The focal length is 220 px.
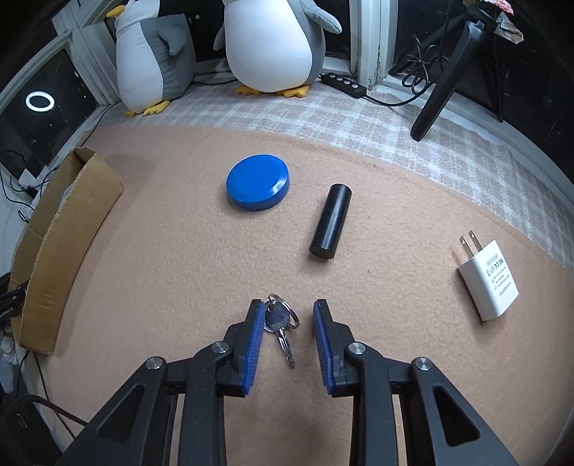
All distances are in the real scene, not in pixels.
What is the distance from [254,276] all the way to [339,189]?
0.08m

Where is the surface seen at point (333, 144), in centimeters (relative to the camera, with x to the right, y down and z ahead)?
(4.3, -9.8, 19.0)

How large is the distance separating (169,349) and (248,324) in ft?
0.28

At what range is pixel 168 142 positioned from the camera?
0.761 ft

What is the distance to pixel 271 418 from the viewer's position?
0.356 feet

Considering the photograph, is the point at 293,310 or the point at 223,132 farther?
the point at 223,132

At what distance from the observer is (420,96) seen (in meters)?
0.21

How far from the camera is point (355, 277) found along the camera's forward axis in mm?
138

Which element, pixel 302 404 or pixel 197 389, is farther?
pixel 302 404

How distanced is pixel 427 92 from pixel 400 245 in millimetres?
250

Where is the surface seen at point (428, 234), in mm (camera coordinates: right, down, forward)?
(105, -10, 142)

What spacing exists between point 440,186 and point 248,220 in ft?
0.55

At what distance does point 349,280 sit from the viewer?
0.14 m

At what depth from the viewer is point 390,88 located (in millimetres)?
223

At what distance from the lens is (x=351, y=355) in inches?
2.82

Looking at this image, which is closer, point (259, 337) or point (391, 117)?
point (259, 337)

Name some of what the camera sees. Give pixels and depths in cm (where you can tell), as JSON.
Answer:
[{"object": "round lid", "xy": [257, 186], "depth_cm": 16.1}, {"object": "cylinder", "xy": [331, 220], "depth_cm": 13.9}, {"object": "plug adapter", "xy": [488, 280]}]

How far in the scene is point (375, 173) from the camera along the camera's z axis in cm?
16.8
